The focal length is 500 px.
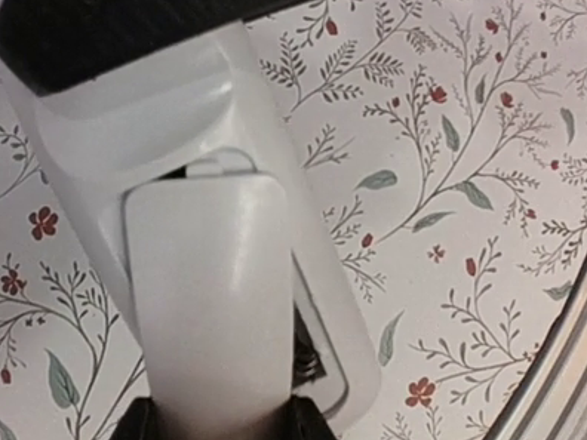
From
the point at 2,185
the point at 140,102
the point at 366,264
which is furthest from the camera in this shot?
the point at 366,264

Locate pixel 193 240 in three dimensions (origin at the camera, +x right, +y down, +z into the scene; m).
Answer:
(-0.016, 0.003, 0.080)

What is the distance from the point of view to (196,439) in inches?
3.59

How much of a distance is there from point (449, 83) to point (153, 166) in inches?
10.90

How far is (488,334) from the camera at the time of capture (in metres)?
0.29

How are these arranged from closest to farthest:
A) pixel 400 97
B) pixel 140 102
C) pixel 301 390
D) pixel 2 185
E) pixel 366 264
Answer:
1. pixel 140 102
2. pixel 301 390
3. pixel 2 185
4. pixel 366 264
5. pixel 400 97

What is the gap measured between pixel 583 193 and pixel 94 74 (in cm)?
35.3

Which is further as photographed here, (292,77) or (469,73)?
(469,73)

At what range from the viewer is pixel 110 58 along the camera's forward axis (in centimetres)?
6.6

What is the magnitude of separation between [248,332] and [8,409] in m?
0.21

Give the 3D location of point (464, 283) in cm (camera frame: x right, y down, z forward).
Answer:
(10.3, 3.9, 29.2)

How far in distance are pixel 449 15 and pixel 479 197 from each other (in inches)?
5.02

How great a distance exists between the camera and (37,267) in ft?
0.78

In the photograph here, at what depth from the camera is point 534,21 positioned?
342 millimetres

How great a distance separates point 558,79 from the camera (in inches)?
13.32

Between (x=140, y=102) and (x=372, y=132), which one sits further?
(x=372, y=132)

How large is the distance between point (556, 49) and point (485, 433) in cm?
27.8

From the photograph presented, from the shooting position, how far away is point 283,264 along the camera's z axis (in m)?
0.08

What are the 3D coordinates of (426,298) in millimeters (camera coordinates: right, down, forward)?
(77, 46, 285)

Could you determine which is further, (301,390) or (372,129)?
(372,129)

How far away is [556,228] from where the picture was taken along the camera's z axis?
0.32 m

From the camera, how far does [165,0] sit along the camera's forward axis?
0.06 m

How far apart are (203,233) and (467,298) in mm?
247
